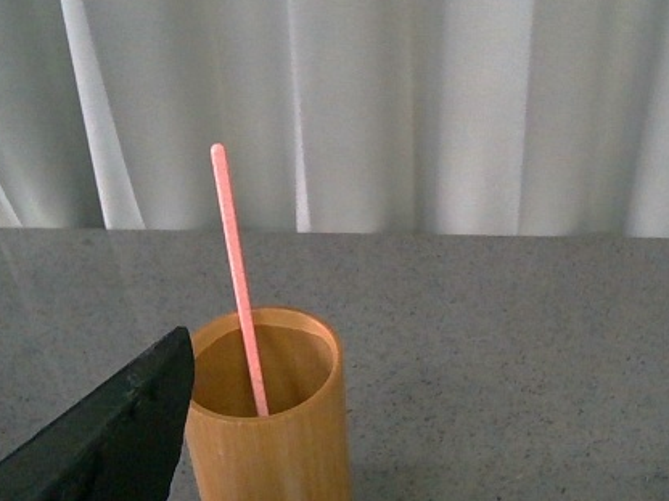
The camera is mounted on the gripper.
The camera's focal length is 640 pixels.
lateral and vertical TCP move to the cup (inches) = 2.5 to the left and 7.3 down
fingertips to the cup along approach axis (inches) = 4.5
